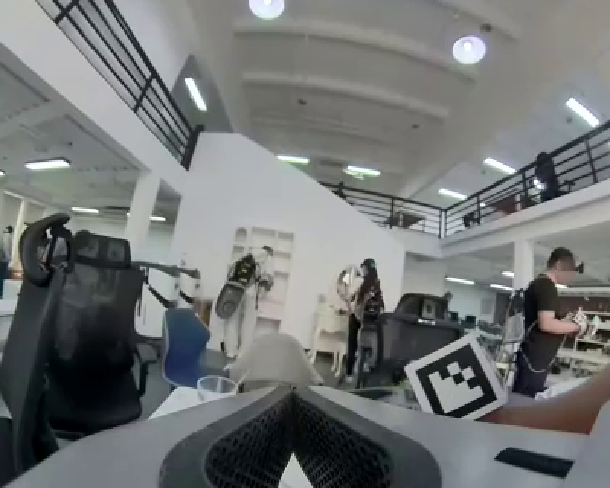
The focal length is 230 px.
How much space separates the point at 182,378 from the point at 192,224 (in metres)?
2.91

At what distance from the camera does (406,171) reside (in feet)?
25.97

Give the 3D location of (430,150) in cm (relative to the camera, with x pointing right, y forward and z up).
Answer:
(385.7, 660.1, 294.2)

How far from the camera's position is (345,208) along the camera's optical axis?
3.86 metres

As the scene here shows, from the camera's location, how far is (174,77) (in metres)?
3.13

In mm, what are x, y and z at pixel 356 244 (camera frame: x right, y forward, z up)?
(832, 3747, -5)

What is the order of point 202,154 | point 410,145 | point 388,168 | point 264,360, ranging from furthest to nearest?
point 388,168 → point 410,145 → point 202,154 → point 264,360

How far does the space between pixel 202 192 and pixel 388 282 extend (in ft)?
11.37

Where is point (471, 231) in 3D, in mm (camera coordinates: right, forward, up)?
(3422, 4275, 343)

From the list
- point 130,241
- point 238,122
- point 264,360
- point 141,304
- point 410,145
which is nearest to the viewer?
point 264,360

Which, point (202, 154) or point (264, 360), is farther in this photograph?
point (202, 154)

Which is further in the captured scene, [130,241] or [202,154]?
[202,154]

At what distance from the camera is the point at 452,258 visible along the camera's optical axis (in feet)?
17.60

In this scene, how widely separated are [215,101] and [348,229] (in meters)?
4.21

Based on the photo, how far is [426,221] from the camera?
19.264 ft

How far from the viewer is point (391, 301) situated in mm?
3726

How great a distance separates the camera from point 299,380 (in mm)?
1041

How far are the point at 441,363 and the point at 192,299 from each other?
3256mm

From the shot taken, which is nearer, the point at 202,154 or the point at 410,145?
the point at 202,154

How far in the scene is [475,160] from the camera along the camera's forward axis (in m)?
5.93

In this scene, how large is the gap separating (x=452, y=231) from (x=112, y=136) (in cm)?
702.4

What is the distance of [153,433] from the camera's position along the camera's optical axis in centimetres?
6.2

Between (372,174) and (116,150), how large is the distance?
7825 millimetres
